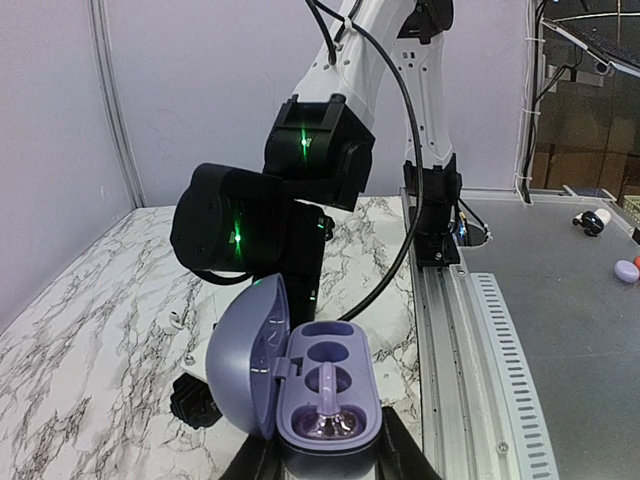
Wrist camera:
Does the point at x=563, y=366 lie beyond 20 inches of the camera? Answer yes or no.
no
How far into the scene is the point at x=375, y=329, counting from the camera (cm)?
about 39.2 centimeters
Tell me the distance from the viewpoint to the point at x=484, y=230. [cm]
about 57.3 centimeters
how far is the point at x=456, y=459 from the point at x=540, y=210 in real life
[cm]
about 58.2 centimeters
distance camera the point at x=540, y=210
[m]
about 0.627 meters
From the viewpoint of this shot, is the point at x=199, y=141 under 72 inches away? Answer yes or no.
yes
